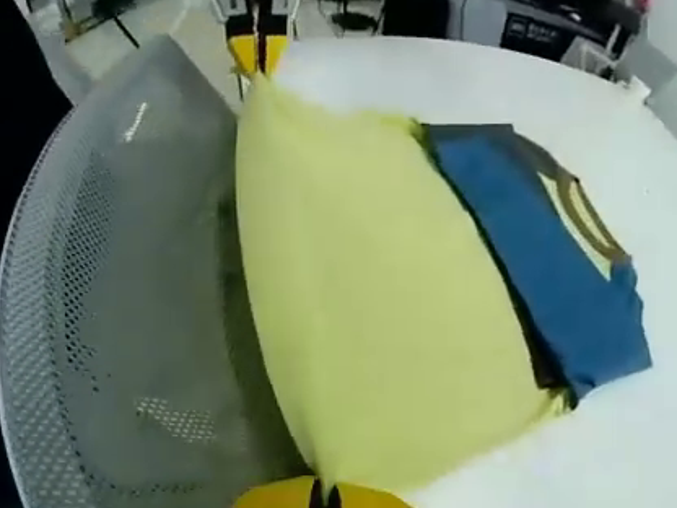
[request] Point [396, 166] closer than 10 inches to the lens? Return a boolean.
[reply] false
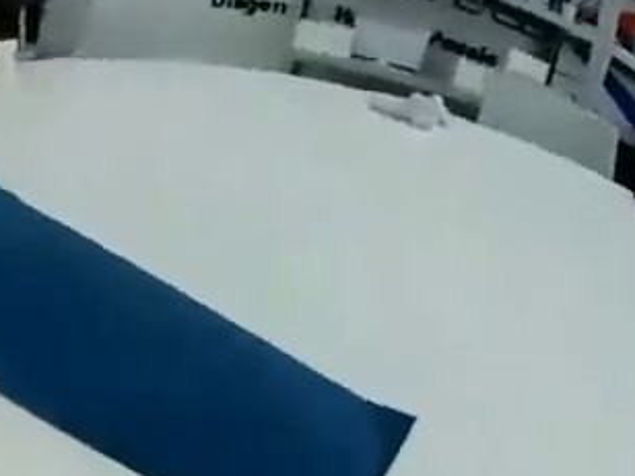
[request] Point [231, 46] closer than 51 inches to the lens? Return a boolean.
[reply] false
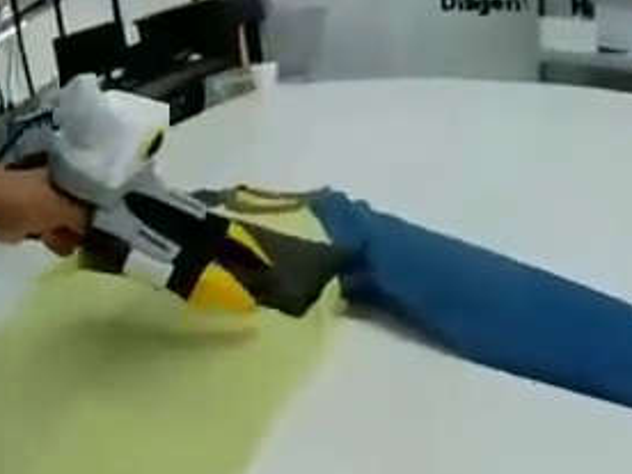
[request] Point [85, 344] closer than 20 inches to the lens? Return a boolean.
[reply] true
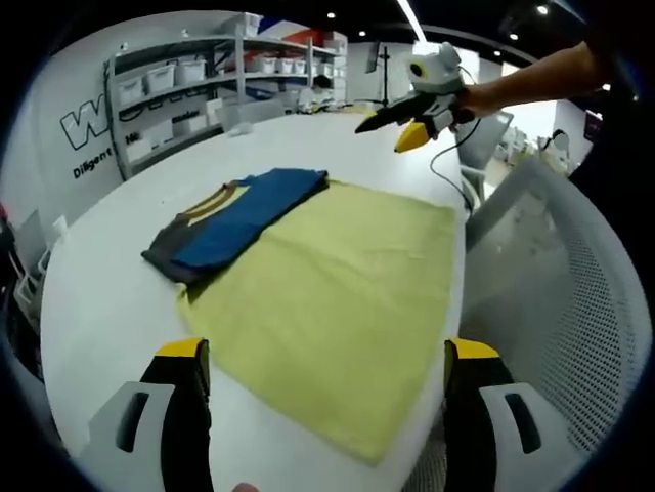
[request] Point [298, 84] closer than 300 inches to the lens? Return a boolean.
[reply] true
